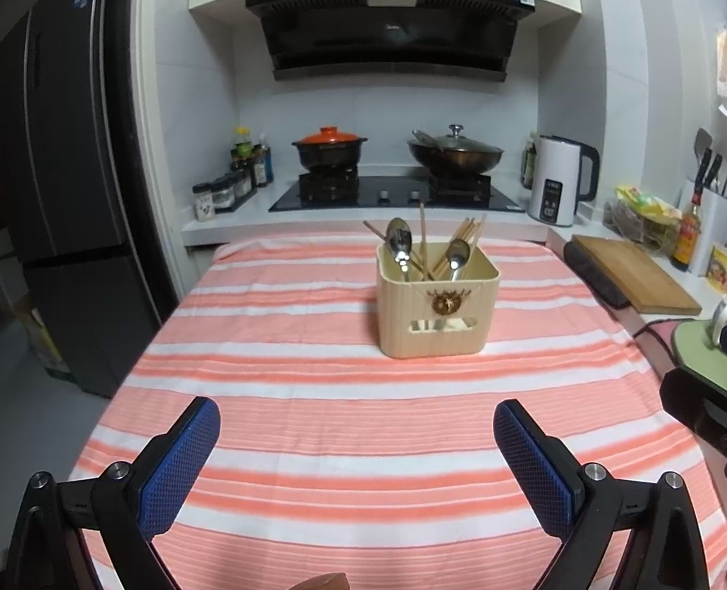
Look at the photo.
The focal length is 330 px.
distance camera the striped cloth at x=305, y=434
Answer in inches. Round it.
Roughly 14 inches
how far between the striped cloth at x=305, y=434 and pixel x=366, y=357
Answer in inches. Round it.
Roughly 6 inches
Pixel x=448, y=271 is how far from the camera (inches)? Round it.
Roughly 20 inches
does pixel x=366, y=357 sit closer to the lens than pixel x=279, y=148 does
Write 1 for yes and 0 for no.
1
